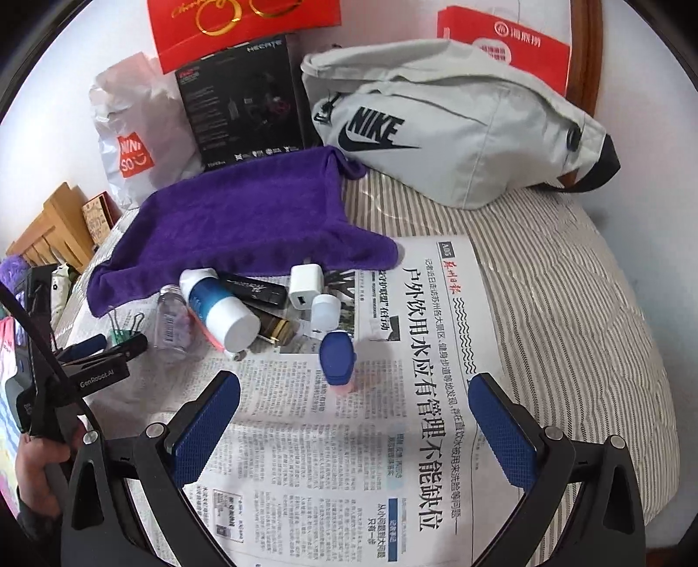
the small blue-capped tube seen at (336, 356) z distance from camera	16 cm
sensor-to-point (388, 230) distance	28 cm
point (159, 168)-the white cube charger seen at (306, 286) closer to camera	the white cube charger seen at (306, 286)
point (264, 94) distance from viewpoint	32 cm
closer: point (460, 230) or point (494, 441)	point (494, 441)
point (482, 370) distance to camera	18 cm
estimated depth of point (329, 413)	17 cm
